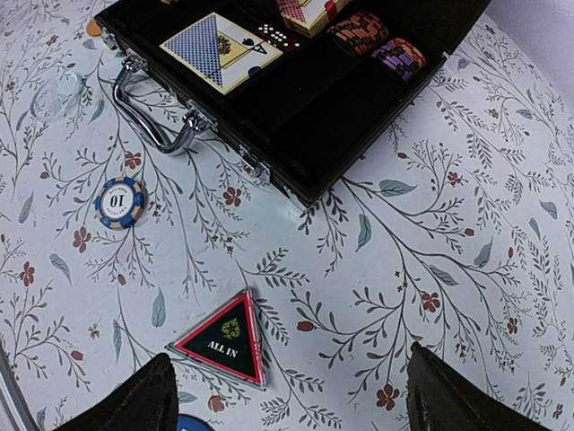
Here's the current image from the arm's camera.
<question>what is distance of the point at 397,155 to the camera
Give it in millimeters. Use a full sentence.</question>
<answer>The camera sees the point at 397,155 at a depth of 235 millimetres.</answer>
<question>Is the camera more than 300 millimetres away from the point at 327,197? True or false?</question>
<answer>False</answer>
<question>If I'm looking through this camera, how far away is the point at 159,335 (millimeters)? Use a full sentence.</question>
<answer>Relative to the camera, the point at 159,335 sits at a depth of 181 millimetres.</answer>
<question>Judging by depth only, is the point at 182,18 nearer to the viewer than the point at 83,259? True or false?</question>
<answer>False</answer>
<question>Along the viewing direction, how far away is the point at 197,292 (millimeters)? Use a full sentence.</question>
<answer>The point at 197,292 has a depth from the camera of 192 millimetres.</answer>
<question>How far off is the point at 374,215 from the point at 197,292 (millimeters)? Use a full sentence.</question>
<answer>The point at 374,215 lies at a distance from the point at 197,292 of about 135 millimetres.</answer>
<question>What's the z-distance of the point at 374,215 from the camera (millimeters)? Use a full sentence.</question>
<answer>The photo places the point at 374,215 at a depth of 218 millimetres.</answer>
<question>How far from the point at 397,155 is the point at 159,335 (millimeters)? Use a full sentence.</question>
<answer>In the real scene, the point at 159,335 and the point at 397,155 are separated by 223 millimetres, point to point.</answer>
